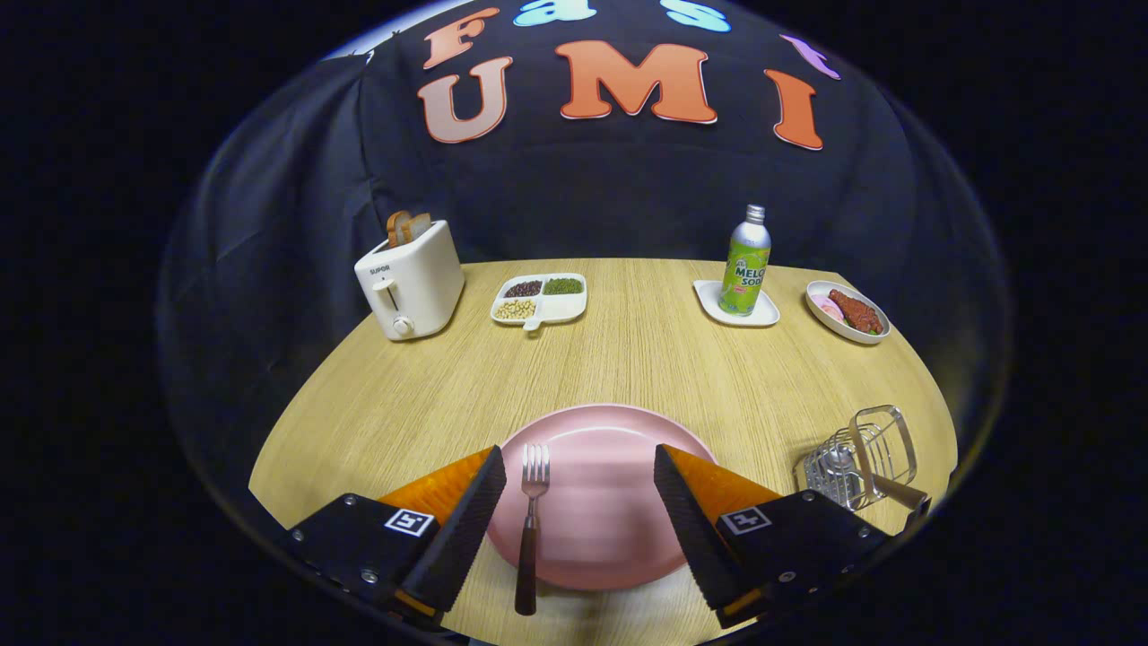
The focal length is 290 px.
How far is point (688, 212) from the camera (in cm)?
58.3
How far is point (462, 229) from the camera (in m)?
0.709
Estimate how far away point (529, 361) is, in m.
0.375
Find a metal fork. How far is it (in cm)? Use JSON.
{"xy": [535, 451], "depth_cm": 25.0}
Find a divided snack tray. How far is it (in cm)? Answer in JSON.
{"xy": [560, 308], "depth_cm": 45.3}
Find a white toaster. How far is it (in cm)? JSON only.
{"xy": [408, 274], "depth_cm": 34.3}
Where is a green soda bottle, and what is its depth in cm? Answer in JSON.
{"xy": [751, 243], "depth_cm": 33.7}
